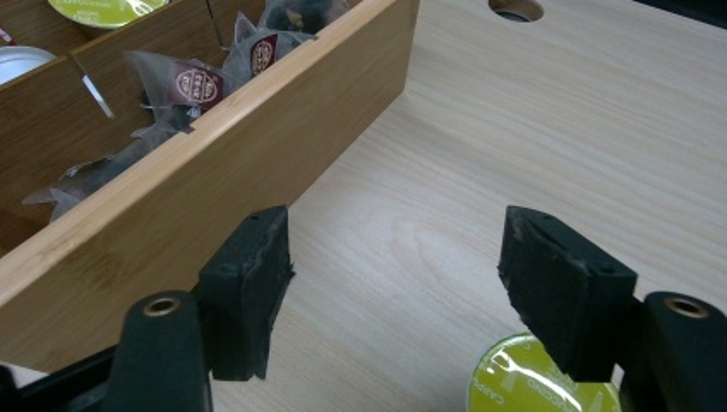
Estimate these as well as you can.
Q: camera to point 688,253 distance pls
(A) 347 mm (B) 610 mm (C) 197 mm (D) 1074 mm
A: (C) 197 mm
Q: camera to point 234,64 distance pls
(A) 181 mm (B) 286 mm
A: (A) 181 mm
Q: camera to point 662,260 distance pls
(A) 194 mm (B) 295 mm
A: (A) 194 mm
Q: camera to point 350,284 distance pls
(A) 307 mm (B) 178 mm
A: (B) 178 mm
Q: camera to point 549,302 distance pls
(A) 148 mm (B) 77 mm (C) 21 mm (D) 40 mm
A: (B) 77 mm
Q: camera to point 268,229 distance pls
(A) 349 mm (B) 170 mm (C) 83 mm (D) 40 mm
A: (C) 83 mm
